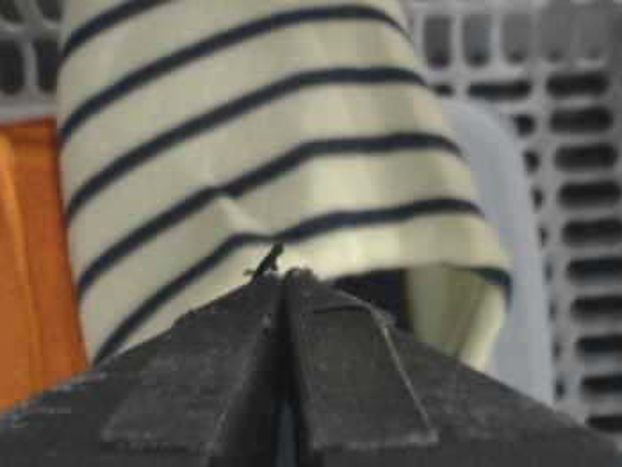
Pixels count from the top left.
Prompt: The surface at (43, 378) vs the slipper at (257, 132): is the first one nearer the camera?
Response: no

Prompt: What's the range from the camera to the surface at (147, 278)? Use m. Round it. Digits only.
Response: 0.28

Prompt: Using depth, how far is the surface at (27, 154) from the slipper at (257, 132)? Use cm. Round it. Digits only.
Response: 9

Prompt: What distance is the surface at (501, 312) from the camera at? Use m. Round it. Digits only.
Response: 0.28

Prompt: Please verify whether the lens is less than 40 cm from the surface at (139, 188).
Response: yes

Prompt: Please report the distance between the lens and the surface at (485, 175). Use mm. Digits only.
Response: 332

